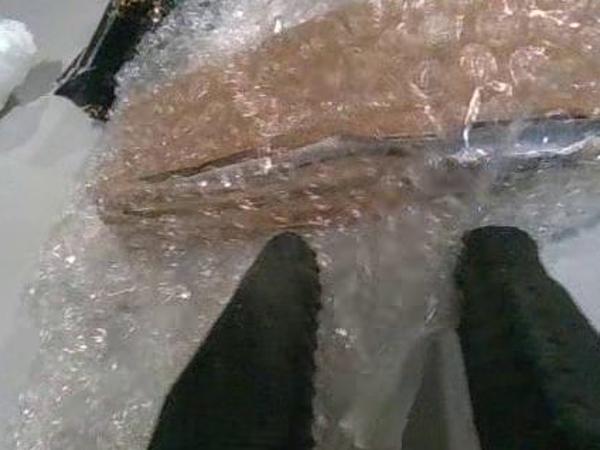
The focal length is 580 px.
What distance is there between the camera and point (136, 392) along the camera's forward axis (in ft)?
0.388

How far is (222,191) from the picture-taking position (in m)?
0.112

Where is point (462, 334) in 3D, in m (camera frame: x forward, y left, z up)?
(0.091, -0.026, -0.017)

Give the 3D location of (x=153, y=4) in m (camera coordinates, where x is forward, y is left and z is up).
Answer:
(0.182, 0.046, 0.069)

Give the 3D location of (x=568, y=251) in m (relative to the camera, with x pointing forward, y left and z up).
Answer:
(0.114, -0.054, -0.005)

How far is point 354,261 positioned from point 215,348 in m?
0.038

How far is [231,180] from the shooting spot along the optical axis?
11.0cm

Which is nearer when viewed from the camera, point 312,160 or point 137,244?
point 312,160

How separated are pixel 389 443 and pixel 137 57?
11.2 centimetres

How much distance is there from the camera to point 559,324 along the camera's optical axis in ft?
0.219

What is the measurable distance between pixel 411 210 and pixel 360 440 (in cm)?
4.1

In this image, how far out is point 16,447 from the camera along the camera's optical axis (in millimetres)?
133

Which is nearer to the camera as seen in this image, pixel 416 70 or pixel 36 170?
pixel 416 70

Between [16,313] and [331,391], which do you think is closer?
[331,391]

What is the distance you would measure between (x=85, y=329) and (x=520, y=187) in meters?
0.099

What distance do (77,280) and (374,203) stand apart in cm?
7.9

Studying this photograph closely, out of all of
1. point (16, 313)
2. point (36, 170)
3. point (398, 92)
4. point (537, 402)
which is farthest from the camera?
point (36, 170)

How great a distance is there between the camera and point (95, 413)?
0.397ft

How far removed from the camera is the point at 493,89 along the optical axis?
0.091 meters

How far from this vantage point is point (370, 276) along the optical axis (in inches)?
4.03

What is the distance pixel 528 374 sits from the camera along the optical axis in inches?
2.51

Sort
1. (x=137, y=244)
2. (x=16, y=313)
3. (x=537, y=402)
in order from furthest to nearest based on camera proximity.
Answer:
(x=16, y=313) > (x=137, y=244) > (x=537, y=402)

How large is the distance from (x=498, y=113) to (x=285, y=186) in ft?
0.128
